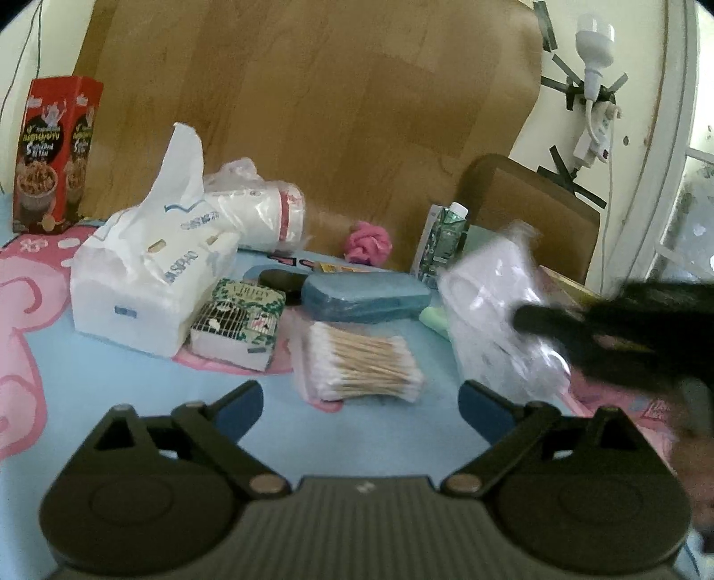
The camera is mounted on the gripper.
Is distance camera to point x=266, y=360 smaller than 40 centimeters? yes
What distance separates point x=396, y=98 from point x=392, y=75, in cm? approx. 3.7 centimeters
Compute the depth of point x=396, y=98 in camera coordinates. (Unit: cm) approx. 41.4 centimeters
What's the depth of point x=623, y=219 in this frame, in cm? approx. 61.0 centimeters
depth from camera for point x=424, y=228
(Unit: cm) approx. 52.7 centimeters
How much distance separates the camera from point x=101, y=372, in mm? approx. 145 millimeters
